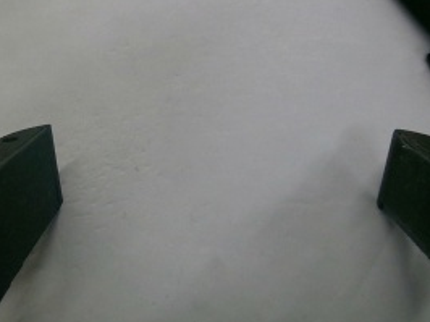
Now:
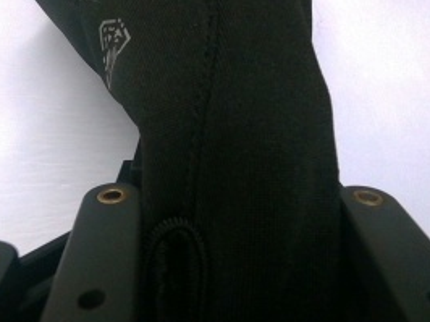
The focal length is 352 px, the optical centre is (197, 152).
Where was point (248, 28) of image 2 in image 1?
out of view
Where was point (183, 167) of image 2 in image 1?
out of view
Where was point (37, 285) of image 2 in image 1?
on the gripper
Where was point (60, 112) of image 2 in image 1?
out of view
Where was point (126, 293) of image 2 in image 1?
on the gripper
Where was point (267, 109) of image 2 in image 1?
out of view
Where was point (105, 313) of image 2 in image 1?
on the gripper
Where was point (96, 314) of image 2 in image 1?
on the gripper
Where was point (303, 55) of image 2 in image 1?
out of view
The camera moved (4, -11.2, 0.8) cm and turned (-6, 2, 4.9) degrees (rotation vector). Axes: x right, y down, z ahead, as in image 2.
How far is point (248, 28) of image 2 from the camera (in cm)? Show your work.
Same point in image 1: out of view, so can't triangulate
Depth by eye ≈ 7.6 cm
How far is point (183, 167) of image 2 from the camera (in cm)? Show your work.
Same point in image 1: out of view, so can't triangulate
Depth by eye ≈ 7.4 cm
